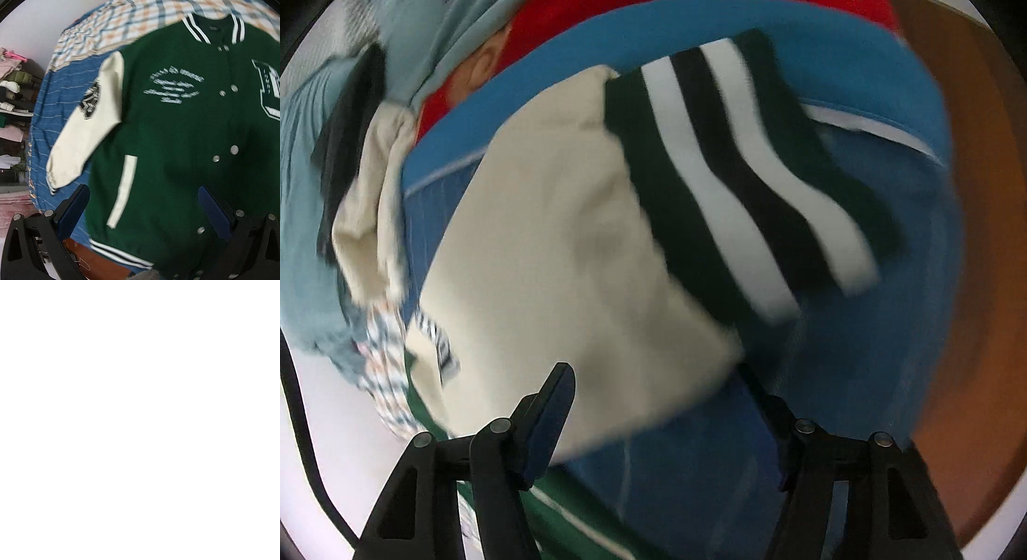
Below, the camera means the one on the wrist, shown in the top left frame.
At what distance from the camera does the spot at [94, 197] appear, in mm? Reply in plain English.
Relative to the camera, the spot at [94, 197] sits at a depth of 291 mm.

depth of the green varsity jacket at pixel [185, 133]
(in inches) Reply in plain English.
In this image, the depth of the green varsity jacket at pixel [185, 133] is roughly 8.6 in.

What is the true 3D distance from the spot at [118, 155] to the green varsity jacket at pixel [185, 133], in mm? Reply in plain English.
A straight line from the spot at [118, 155] to the green varsity jacket at pixel [185, 133] would be 145 mm long.

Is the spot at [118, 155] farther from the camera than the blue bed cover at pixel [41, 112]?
Nope.

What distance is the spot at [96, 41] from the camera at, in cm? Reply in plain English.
From where the picture was taken, the spot at [96, 41] is about 45.3 cm away.

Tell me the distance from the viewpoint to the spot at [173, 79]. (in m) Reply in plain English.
Along the camera's viewing axis, the spot at [173, 79] is 0.246 m out.

